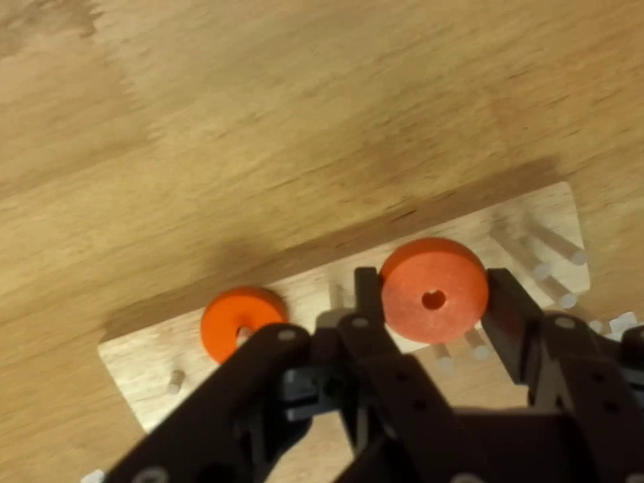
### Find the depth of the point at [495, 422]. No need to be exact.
That's 9 centimetres.

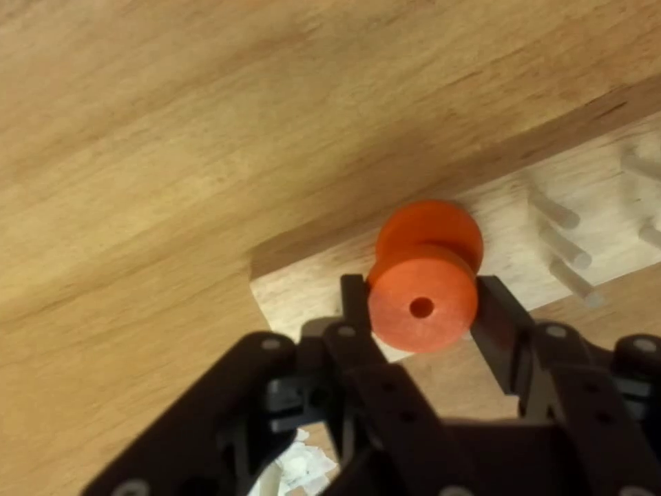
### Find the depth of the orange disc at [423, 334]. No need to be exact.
That's 16 centimetres.

